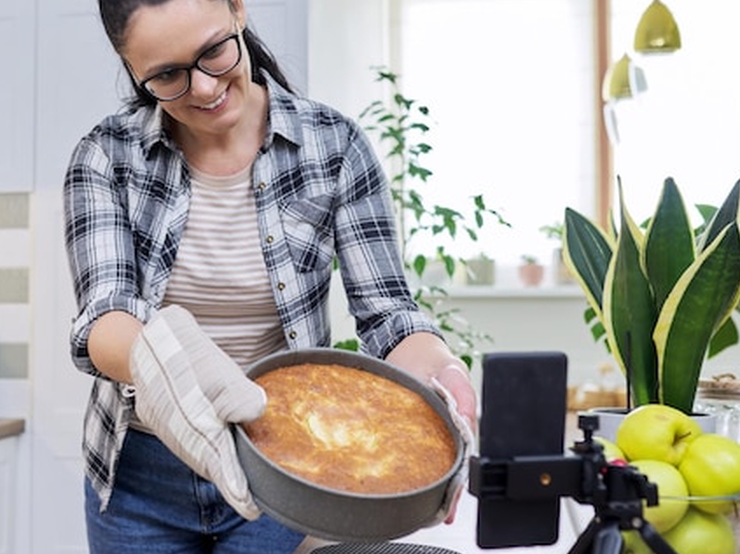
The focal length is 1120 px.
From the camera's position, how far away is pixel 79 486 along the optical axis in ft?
9.68

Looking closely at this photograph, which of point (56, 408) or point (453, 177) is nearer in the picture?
point (56, 408)

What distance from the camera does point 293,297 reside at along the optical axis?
1464mm

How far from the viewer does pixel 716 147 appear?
5.40 m

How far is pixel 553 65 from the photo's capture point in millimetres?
5498

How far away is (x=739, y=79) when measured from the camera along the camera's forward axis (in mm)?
5398

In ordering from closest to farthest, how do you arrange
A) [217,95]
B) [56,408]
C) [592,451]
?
1. [592,451]
2. [217,95]
3. [56,408]

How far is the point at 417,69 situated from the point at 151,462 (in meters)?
4.32

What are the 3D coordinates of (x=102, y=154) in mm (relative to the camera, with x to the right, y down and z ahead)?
(-347, -159, 1433)

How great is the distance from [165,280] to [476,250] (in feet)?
13.7

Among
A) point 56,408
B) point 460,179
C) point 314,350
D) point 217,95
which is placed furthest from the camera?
point 460,179

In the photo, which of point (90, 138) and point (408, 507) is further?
point (90, 138)

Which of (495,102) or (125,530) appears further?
(495,102)

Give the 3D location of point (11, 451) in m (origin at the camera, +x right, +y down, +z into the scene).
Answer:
(-0.96, 0.47, 2.96)

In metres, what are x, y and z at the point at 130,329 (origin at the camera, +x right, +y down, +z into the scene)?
(-0.26, 0.06, 1.20)

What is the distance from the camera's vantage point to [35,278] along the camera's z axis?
3016 millimetres

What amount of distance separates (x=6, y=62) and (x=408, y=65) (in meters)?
2.85

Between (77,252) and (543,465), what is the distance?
771mm

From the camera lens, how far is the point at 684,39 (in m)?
5.45

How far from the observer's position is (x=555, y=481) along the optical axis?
0.78m

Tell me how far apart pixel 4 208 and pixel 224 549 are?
73.2 inches

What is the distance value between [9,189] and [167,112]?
172 centimetres

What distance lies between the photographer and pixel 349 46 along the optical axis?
12.4ft
